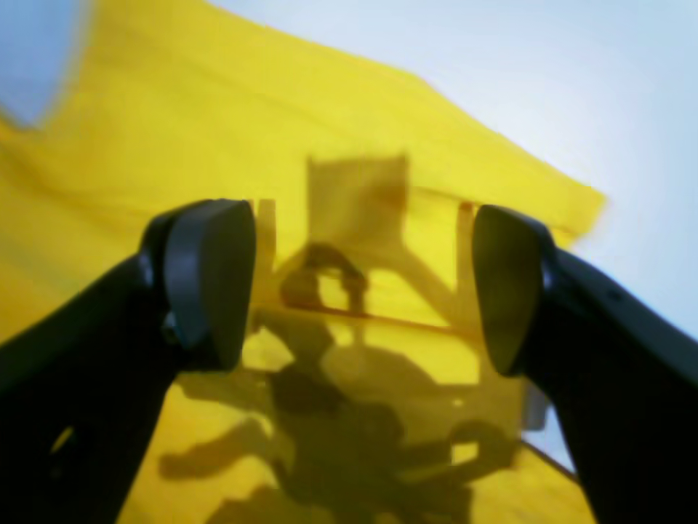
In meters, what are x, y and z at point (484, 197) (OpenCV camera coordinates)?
(0.047, -0.022, 0.136)

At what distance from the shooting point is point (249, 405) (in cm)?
16.6

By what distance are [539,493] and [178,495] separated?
0.155 m

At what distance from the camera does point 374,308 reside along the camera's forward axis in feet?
0.492

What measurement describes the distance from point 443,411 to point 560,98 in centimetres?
11.6

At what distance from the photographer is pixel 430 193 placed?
13.9 centimetres

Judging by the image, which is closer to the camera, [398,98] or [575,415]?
[575,415]

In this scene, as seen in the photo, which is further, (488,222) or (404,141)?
(404,141)

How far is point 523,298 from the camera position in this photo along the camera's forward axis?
77mm

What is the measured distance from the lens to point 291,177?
0.149 m

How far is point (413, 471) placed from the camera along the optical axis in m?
0.154

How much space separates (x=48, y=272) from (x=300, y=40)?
0.141 metres

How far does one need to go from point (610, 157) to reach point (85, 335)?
14.7 cm

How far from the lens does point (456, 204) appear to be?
138 mm

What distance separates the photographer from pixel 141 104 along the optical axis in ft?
0.508

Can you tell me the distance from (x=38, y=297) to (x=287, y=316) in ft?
0.372

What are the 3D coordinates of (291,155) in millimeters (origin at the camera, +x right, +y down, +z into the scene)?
(-21, -39, 147)

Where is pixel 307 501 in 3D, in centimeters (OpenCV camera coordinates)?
(-1.7, 10.0, 16.7)

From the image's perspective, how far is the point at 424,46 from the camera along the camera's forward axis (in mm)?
132

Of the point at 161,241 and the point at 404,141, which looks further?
the point at 404,141

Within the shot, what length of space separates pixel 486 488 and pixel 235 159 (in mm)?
158
